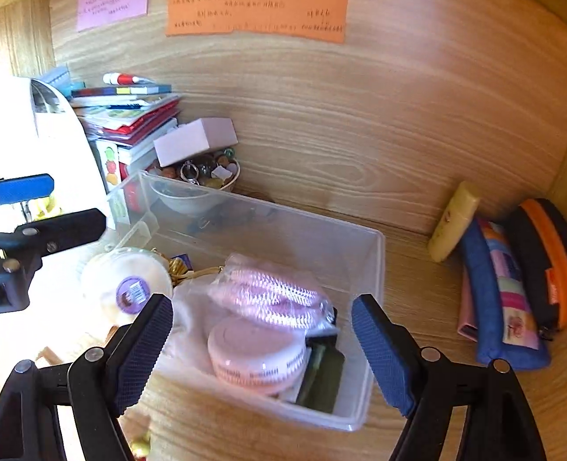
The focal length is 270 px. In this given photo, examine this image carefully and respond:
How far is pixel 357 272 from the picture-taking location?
254mm

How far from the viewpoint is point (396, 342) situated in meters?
0.08

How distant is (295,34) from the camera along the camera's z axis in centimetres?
22.8

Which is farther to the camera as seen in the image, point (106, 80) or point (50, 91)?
point (106, 80)

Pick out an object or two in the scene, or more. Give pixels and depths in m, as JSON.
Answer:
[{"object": "yellow tube", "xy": [453, 222], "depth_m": 0.265}, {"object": "jar", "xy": [128, 284], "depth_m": 0.169}, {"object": "round pink case", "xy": [256, 355], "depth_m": 0.145}]

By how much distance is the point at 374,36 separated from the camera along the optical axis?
0.691 feet

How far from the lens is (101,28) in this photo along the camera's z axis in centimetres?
24.1

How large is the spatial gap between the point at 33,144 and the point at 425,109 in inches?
18.76

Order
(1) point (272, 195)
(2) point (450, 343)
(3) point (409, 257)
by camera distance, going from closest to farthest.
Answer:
1. (2) point (450, 343)
2. (3) point (409, 257)
3. (1) point (272, 195)

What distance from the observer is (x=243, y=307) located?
0.15m

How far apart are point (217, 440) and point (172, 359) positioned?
0.09m

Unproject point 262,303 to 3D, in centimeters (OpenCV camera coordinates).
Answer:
(-1.2, 4.1, 15.2)

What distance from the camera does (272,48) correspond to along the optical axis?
0.24 m

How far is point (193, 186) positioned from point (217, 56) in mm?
158

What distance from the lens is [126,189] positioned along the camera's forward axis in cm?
24.3

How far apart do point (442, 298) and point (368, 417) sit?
160 millimetres

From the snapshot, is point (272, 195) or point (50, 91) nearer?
point (50, 91)

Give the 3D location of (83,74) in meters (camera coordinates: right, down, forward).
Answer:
(-0.307, -0.248, 0.292)
